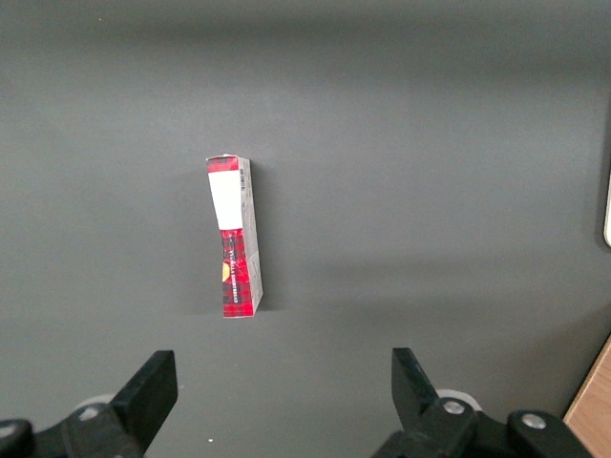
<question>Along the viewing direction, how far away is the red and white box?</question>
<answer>Approximately 17.1 inches.</answer>
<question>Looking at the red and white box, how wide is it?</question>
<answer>Just about 1.8 inches.</answer>
